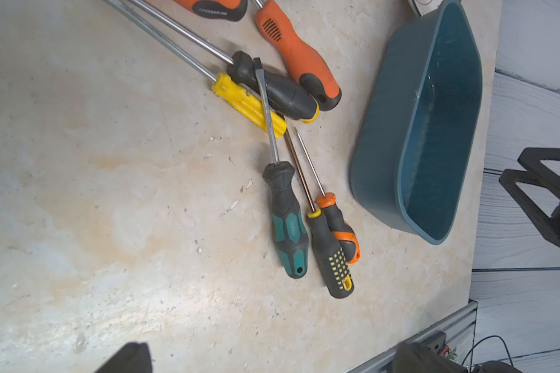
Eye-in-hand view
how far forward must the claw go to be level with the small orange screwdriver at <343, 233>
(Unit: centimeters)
17.1 cm.
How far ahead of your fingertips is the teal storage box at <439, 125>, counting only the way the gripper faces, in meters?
0.316 m.
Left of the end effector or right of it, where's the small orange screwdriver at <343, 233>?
Right.
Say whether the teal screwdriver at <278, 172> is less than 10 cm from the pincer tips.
No.
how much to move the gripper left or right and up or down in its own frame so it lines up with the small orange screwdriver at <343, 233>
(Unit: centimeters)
Right by 8.0 cm, then down by 7.8 cm.
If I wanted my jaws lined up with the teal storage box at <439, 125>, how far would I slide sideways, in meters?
Right by 0.238 m.
